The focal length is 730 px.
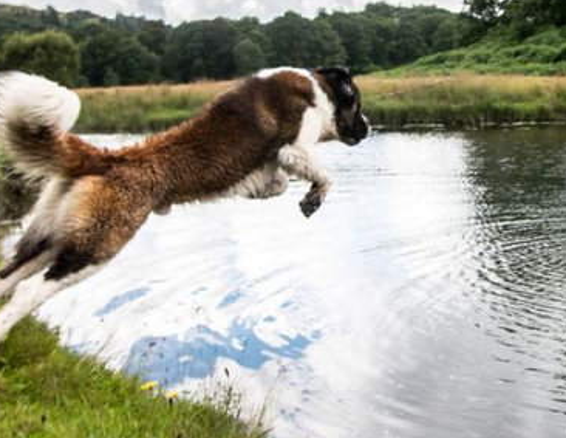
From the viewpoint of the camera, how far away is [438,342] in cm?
792

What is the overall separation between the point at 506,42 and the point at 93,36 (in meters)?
35.5

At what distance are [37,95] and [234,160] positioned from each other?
1.50 meters

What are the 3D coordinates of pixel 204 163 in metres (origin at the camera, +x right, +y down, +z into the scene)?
(-0.59, -0.42, 5.42)

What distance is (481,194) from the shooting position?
16653 millimetres

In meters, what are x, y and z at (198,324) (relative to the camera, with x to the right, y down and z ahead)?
(-0.99, 1.21, 8.49)

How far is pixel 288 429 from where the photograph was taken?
19.4 ft

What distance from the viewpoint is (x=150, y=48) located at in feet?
190

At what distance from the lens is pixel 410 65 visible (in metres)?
51.3

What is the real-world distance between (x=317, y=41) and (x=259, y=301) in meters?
29.1

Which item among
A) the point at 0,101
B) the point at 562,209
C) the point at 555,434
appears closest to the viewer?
the point at 0,101

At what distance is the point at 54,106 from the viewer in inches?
192

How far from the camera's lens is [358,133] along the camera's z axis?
635cm

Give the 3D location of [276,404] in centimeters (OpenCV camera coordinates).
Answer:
(-7, 159, 636)

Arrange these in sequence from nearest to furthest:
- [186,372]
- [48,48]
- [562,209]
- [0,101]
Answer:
[0,101]
[186,372]
[562,209]
[48,48]

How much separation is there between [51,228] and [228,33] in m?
26.6

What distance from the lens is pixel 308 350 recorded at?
7695 millimetres

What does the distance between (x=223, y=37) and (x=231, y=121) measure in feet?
87.0

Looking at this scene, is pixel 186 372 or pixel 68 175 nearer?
pixel 68 175

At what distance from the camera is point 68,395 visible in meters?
5.12

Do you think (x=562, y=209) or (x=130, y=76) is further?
(x=130, y=76)

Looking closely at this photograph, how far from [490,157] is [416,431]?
18614 mm

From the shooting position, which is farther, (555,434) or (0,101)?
(555,434)
